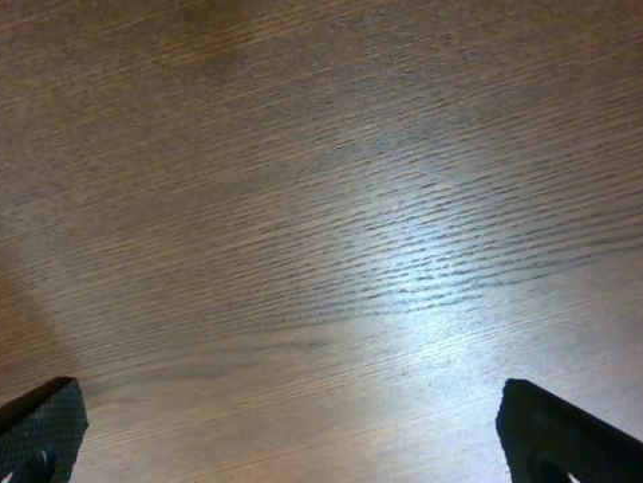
[INFO] estimated 3D distance, the surface at (569, 356) to the surface at (127, 97): 252 mm
[INFO] the surface at (101, 232) range from camera: 157 mm
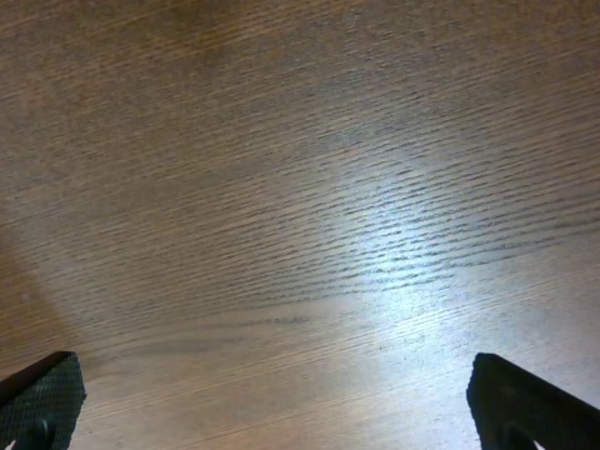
[INFO] estimated 3D distance, the surface at (145, 399) to the surface at (430, 340): 161 mm
[INFO] the surface at (500, 284) range from camera: 221 mm
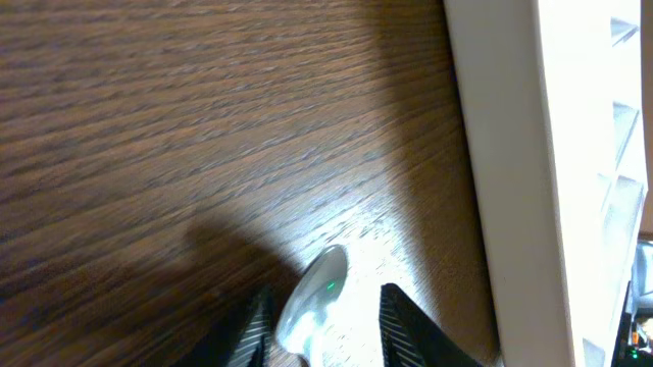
[INFO] estimated 3D distance, the surface at (187, 60) to the surface at (64, 249): 51 mm
[INFO] the surface at (458, 72) range from camera: 175 mm
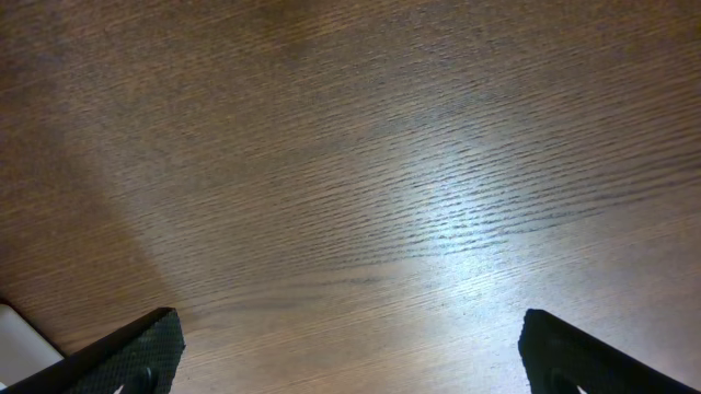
[INFO] estimated 3D distance, the surface at (141, 109) to the surface at (220, 18): 50 mm
[INFO] the surface at (141, 109) range from camera: 143 mm
